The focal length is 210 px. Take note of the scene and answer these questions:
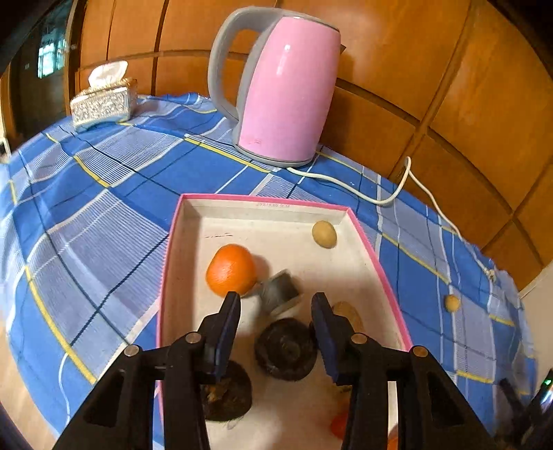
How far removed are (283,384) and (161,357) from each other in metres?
0.100

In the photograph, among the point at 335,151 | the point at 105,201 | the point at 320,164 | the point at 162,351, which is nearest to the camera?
the point at 162,351

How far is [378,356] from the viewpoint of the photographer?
6.2 centimetres

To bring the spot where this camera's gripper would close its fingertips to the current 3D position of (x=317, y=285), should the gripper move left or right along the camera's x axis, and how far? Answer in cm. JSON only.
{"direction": "right", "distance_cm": 4.1}

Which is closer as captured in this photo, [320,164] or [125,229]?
[125,229]

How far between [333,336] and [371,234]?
0.227 m

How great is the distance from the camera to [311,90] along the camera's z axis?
0.231 m

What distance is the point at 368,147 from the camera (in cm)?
40.9

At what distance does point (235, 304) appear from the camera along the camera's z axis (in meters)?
0.100

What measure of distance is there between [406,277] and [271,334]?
210 millimetres

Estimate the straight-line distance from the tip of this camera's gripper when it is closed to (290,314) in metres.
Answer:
0.048

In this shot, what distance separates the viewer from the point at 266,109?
0.822 feet

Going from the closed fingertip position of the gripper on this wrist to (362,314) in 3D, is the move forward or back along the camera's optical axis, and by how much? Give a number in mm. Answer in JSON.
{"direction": "forward", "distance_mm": 54}

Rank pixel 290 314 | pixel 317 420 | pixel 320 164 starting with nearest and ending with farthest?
pixel 317 420, pixel 290 314, pixel 320 164

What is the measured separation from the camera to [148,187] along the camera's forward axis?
9.02 inches

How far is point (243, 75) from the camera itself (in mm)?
229

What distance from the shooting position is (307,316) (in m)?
0.172

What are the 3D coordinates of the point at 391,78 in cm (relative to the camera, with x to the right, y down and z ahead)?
(23.7, -32.9, 28.5)

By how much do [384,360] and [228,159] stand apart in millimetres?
309

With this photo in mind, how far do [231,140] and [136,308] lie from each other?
30.4cm

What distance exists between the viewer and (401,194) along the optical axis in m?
0.393

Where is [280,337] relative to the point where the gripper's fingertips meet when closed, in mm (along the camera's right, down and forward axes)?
(4, 29, 1)

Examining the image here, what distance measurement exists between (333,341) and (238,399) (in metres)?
0.075

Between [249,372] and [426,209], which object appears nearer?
[249,372]

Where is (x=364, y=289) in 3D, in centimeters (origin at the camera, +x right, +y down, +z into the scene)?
(9.1, 4.9, 19.9)

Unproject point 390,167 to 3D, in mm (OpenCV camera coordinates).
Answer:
(266, -171, 415)
